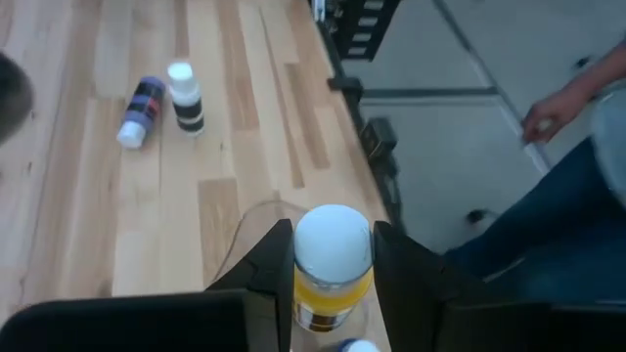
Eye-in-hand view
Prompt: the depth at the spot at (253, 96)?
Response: about 48.1 cm

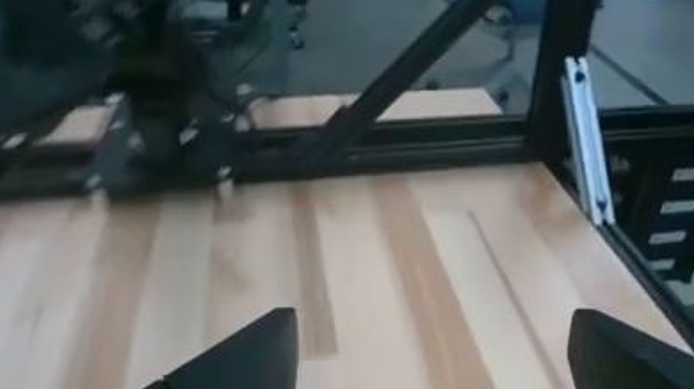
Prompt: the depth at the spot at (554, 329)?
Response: about 37.6 cm

